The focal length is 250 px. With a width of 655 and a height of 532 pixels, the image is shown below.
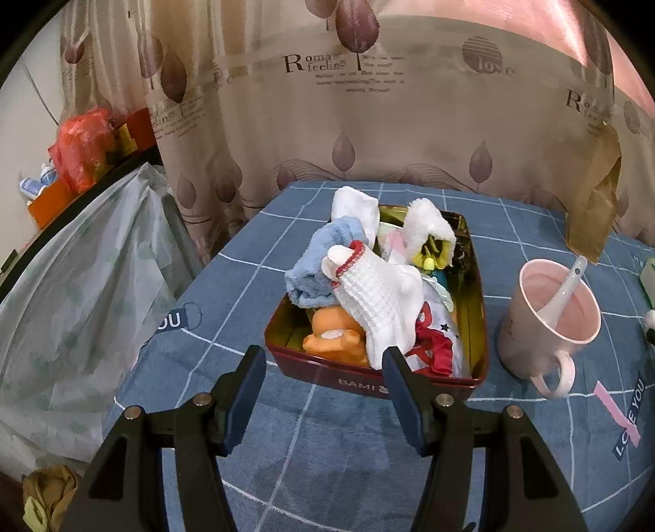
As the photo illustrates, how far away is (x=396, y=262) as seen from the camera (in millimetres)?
250

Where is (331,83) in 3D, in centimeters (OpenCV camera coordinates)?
(1.5, -37.9, 36.9)

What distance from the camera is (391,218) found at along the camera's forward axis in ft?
1.098

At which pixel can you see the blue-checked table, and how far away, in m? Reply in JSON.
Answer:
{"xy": [328, 451], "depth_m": 0.163}

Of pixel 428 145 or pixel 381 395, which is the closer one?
pixel 381 395

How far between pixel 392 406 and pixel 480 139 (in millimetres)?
482

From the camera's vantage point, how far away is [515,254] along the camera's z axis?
0.289m

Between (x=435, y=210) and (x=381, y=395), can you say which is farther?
(x=435, y=210)

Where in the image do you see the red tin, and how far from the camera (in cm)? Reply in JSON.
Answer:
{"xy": [369, 378], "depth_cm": 17.0}

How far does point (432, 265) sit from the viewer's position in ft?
0.773

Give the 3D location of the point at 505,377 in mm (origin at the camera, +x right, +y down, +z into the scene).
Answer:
(169, 88, 177)

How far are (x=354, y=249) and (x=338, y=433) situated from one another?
0.143 meters

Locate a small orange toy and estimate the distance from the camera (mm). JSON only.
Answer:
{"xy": [335, 335], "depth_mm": 186}

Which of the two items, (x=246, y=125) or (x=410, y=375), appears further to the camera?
(x=246, y=125)

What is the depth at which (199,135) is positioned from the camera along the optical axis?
0.484 m

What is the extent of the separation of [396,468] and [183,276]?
75.8cm

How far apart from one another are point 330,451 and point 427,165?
0.503m

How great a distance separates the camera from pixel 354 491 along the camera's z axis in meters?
0.136

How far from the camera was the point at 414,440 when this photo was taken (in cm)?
6.5

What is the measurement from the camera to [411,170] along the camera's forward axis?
0.458m
